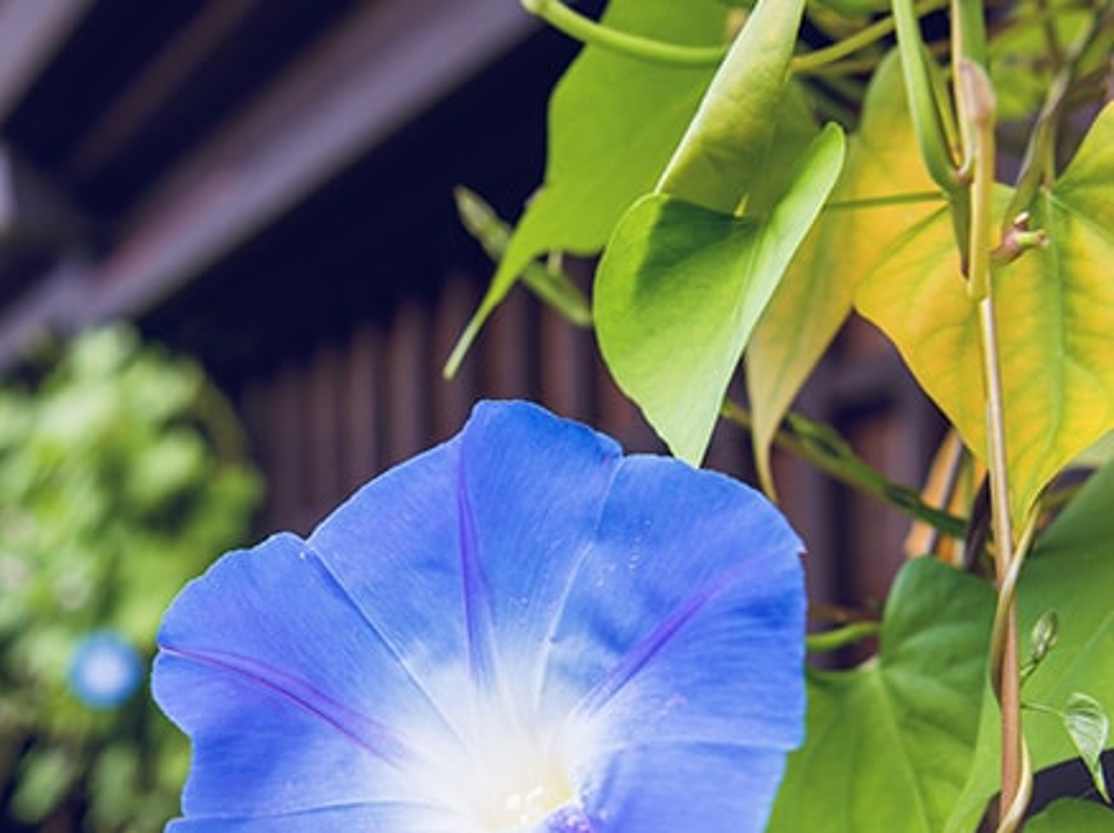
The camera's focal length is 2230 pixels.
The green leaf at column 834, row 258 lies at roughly 0.274 m from the camera.
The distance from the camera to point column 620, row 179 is 0.280 m.
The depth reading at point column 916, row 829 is 0.238 m.
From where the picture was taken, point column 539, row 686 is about 0.215 m away.
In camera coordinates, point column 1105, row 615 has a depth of 0.220 m.
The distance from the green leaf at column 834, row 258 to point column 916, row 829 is 0.076 m.
